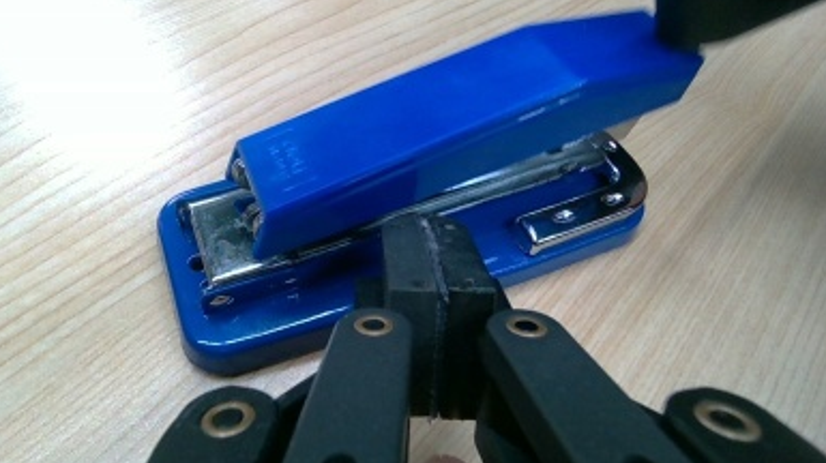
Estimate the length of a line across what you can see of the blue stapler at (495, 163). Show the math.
Real size: about 12.7 cm
Opposite edges: (169, 280), (678, 98)
Apparent size = sqrt((678 - 169)^2 + (280 - 98)^2) = 541 px
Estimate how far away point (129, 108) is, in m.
0.15
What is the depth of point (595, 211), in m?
0.12
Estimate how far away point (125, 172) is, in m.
0.14
